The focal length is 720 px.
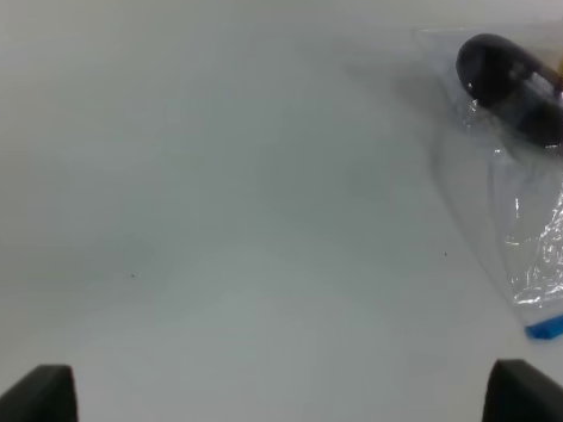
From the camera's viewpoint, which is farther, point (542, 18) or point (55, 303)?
point (542, 18)

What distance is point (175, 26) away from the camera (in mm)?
443

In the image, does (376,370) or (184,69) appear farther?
(184,69)

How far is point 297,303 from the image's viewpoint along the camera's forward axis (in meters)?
0.321

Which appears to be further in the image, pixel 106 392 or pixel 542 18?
pixel 542 18

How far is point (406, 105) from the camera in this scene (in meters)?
0.412

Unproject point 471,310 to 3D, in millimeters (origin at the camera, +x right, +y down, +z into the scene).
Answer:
(84, 44, 326)

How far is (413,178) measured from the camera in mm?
377

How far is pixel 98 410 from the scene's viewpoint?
0.919 feet

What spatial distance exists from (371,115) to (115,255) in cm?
16.4

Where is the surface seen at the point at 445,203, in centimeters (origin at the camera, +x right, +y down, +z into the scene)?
(8.2, -0.4, 36.7)

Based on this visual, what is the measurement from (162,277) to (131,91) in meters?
0.128

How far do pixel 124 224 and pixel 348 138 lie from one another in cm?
13.0

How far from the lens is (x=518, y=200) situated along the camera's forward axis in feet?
1.220

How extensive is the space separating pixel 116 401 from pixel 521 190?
8.91 inches

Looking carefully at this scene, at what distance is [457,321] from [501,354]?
23 millimetres

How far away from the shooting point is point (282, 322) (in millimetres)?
314

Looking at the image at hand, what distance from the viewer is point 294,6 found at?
0.465 metres

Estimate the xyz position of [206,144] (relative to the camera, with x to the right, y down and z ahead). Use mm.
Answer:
(-39, -35, 380)

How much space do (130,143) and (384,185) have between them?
133 mm

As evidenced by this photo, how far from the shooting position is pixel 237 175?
36.7 centimetres
